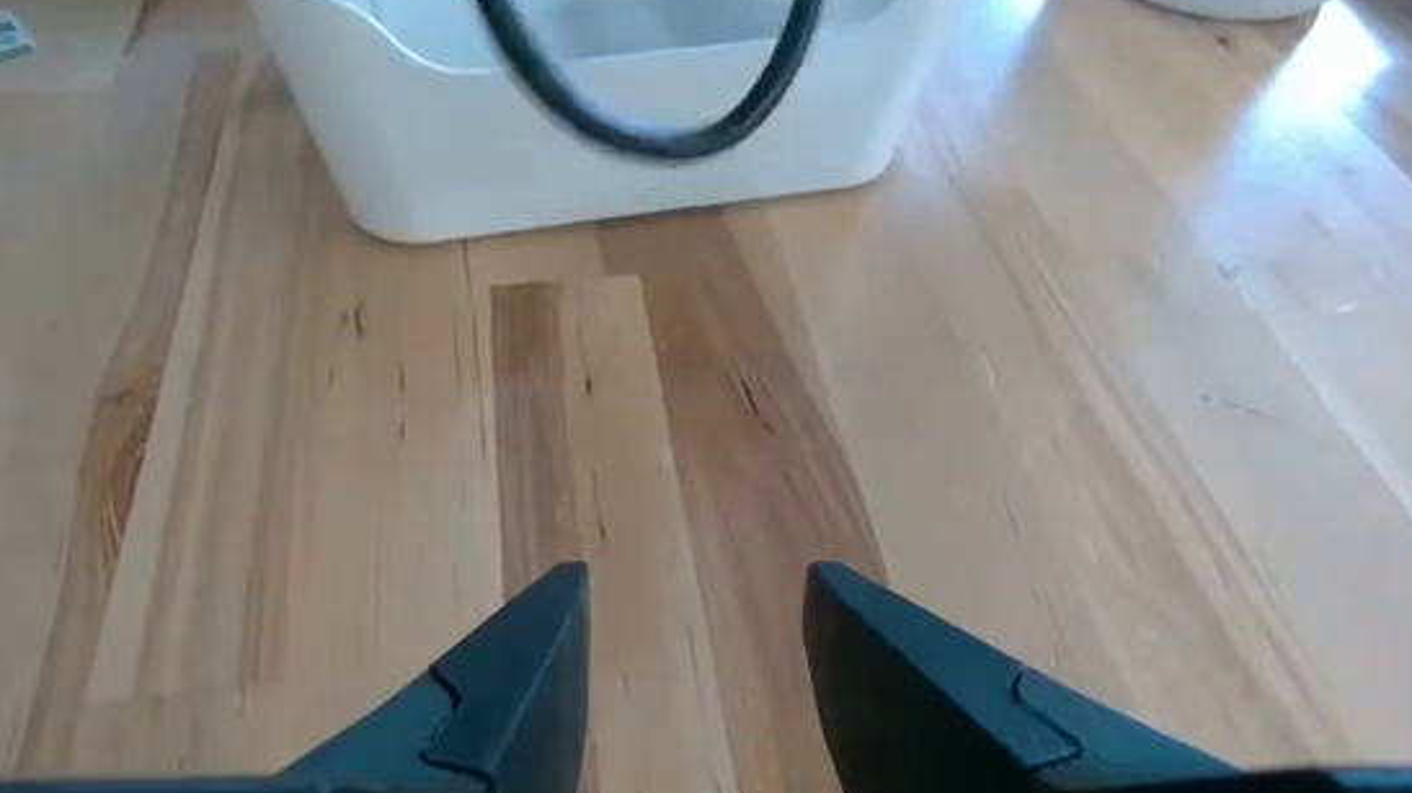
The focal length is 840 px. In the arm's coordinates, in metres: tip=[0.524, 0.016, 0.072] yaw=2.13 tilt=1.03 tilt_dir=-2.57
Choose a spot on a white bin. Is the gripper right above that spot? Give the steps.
White bin: at (450, 161)
Going straight down, the gripper lands at: (693, 776)
Offset right in the picture ~ -0.062 m
Offset up in the picture ~ 0.152 m
Picture right, in the arm's axes = (cos(yaw), sin(yaw)) = (cos(2.13), sin(2.13)) = (-0.531, 0.848)
Picture up, in the arm's axes = (-sin(yaw), cos(yaw)) = (-0.848, -0.531)
Move = offset right * picture right + offset up * picture up = -0.062 * (-0.531, 0.848) + 0.152 * (-0.848, -0.531) = (-0.096, -0.133) m
New position = tip + move = (0.524, 0.016) + (-0.096, -0.133) = (0.428, -0.117) m
Distance to move = sqrt((-0.096)**2 + (-0.133)**2) = 0.164 m
Lined up (within 0.02 m)? 0.164 >= 0.02, so no
